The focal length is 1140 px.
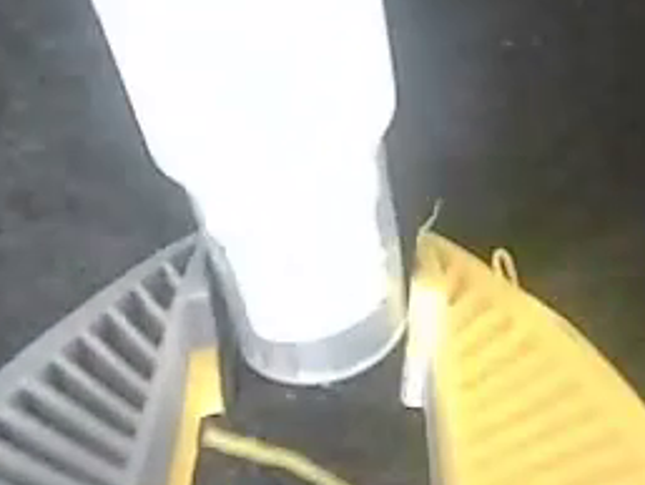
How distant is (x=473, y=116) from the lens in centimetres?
11.2

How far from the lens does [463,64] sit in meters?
0.108

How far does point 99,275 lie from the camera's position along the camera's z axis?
0.121 m

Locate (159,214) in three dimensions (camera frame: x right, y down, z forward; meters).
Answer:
(-0.016, -0.003, 0.117)

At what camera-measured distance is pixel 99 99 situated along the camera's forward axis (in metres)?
0.109

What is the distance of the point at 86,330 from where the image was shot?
111 mm

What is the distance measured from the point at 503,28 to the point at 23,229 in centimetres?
5.2

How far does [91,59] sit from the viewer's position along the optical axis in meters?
0.107

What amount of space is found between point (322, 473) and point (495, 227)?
4.0 centimetres

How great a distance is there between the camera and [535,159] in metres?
0.115

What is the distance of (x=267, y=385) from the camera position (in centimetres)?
13.4

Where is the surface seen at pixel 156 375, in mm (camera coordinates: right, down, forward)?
(-15, 12, 108)

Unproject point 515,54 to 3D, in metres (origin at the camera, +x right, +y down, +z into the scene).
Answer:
(0.019, -0.018, 0.108)

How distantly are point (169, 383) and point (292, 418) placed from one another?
0.031 meters

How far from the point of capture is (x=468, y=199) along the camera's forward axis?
11.7 cm
